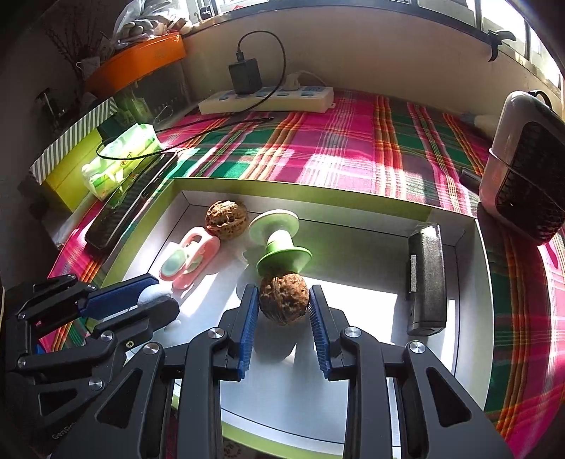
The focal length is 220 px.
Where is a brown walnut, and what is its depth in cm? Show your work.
Location: (284, 298)
Opposite edges: (280, 276), (289, 324)
Span in pixels = √((289 - 280)² + (324 - 276)²) = 49 px
Real span ≈ 2.6 cm
Depth = focal length × real span / span in pixels = 220 × 2.6 / 49 = 11.7 cm
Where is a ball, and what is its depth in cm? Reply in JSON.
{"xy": [150, 293], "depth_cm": 11.0}
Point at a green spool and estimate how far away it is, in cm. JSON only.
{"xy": [279, 243], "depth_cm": 12.5}
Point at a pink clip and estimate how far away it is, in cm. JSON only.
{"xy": [189, 257], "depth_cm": 13.9}
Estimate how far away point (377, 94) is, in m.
0.335
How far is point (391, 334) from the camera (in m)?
0.107
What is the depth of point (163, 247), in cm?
17.1
